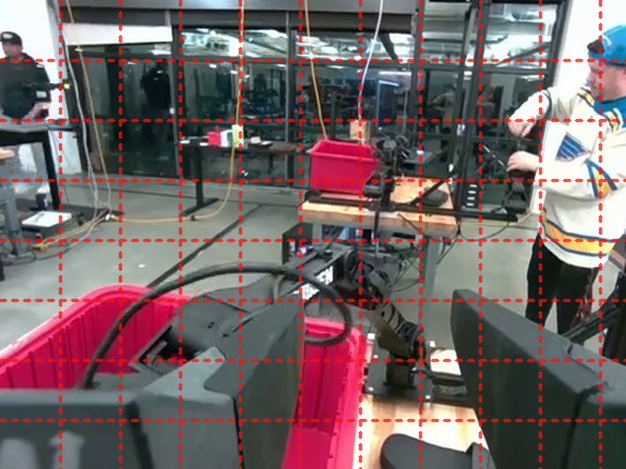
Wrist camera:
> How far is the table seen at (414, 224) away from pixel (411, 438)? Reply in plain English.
The distance separating the table seen at (414, 224) and pixel (411, 438) is roughly 141 centimeters.
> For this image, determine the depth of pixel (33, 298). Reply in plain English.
Along the camera's viewing axis, pixel (33, 298) is 276 centimeters out.
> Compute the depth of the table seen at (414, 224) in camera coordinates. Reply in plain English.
Seen from the camera, the table seen at (414, 224) lies at a depth of 199 centimeters.
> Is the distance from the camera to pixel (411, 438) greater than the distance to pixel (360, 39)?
no
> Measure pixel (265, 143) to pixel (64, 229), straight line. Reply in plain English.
A string stretched from pixel (265, 143) to pixel (64, 229) would measure 194 centimeters.
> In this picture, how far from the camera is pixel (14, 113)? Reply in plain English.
Along the camera's viewing axis, pixel (14, 113) is 365 centimeters out.
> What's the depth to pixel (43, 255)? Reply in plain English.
Looking through the camera, pixel (43, 255) is about 341 centimeters away.
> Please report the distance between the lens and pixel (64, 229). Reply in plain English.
The camera is separated from pixel (64, 229) by 377 centimeters.
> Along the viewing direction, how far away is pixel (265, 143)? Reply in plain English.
The range from the camera to pixel (265, 143) is 428 centimeters.
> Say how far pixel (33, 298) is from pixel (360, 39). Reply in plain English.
The Euclidean distance from pixel (33, 298) to pixel (360, 39) measures 377 centimeters.
